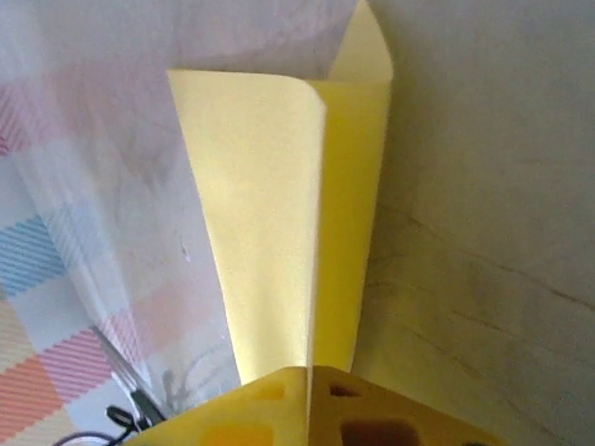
Measured point to point, the paper at 268,221 and the point at 413,441 are 54 mm apart.
Of the paper at 268,221 and the point at 502,285, the one with the larger depth is the paper at 268,221.
The estimated depth of the point at 413,441 from the camera is 70 mm.
